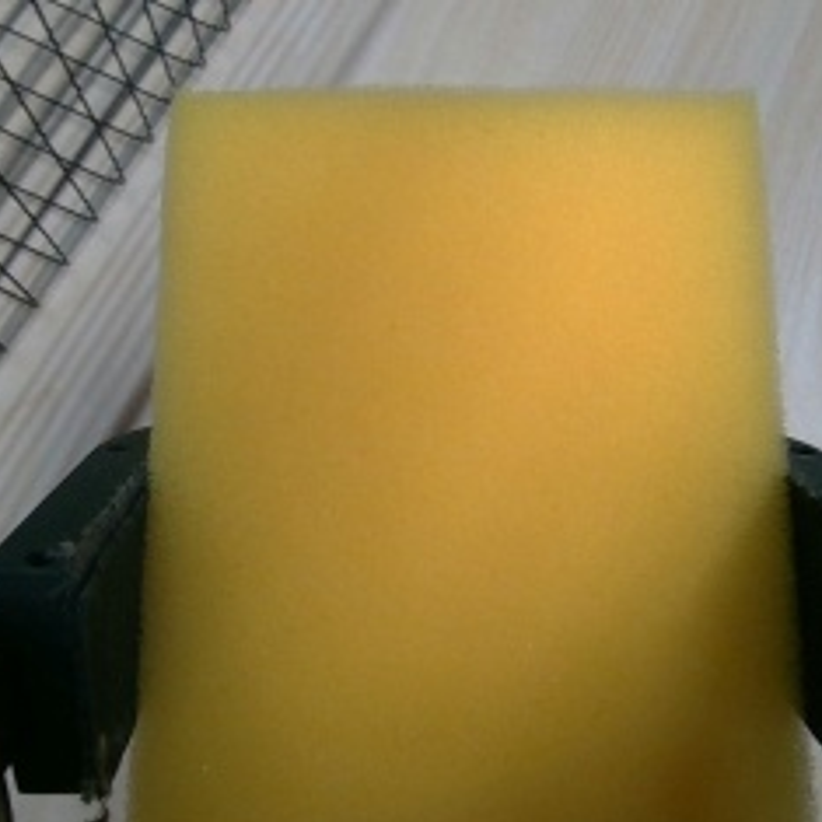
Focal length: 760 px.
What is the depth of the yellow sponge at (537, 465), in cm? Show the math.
Physical size ≈ 6.7 cm
Edge pixels: (152, 465), (781, 465)
Size in pixels = 781 - 152 = 629 px
Distance = focal length * physical size / size in pixels = 760 * 6.7 / 629 = 8.1 cm
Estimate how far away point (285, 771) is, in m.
0.074
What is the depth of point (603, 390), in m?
0.079
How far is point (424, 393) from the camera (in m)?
0.078
